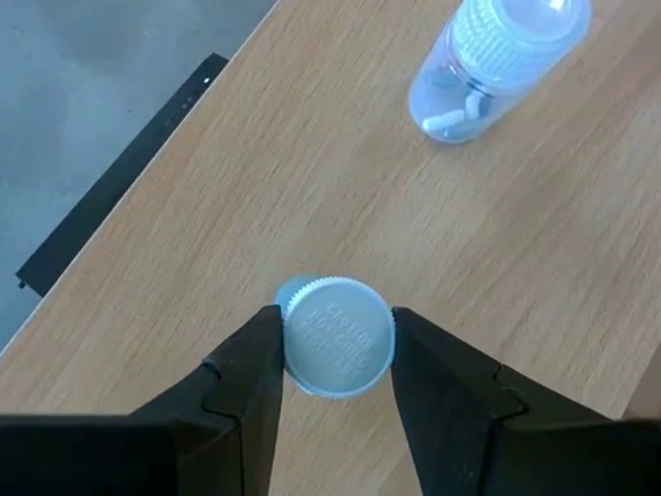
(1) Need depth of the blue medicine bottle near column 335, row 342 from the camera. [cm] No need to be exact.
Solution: 10
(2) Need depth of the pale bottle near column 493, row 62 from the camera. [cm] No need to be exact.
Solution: 13
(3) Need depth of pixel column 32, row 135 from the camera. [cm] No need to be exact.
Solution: 107
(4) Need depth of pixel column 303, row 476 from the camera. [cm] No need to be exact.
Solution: 15
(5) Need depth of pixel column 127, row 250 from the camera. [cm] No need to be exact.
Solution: 15
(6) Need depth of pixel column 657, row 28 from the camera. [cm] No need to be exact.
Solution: 19
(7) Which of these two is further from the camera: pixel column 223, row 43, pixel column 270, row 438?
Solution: pixel column 223, row 43
